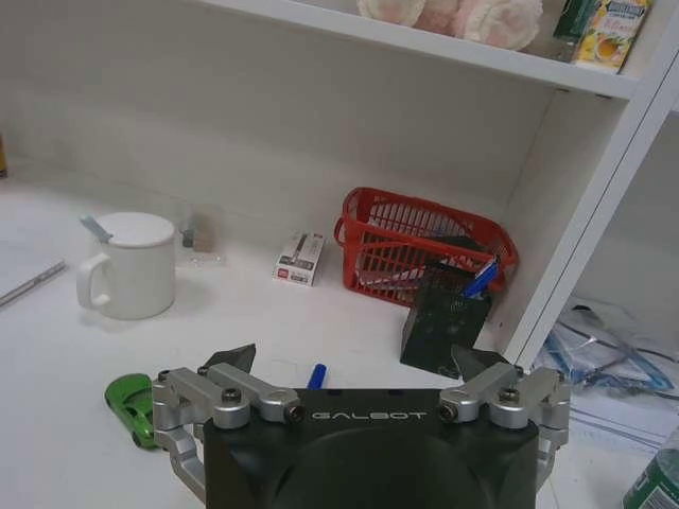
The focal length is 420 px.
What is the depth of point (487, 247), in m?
0.670
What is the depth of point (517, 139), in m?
0.640
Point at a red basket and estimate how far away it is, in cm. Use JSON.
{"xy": [395, 232], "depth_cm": 54.1}
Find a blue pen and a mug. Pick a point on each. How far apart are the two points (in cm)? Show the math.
Blue pen: at (319, 370), depth ≈ 43.7 cm
Mug: at (135, 260), depth ≈ 43.3 cm
Difference in the image plane ≈ 22.6 cm
Depth difference = 43.7 − 43.3 = 0.4 cm
Distance = √(difference in the image plane² + depth difference²) = √(22.6² + 0.4²) = 22.6 cm
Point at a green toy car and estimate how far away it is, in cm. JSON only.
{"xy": [128, 398], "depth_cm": 35.0}
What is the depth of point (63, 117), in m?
0.764
